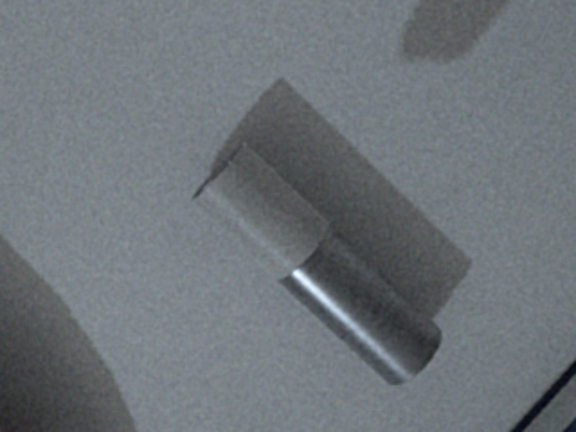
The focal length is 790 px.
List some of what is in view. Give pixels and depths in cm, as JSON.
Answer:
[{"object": "battery", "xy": [319, 267], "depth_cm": 17.8}]

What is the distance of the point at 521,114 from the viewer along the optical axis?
189mm

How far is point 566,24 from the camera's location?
0.18 m

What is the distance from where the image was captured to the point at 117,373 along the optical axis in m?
0.20

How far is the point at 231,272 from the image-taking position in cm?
19.7

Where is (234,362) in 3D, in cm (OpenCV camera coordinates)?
(-1.4, 3.7, 20.2)

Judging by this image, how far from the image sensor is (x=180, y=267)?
19.6cm

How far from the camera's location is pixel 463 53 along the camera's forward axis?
0.18 m

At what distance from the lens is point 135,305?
19.8 cm

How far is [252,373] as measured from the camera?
7.99 inches
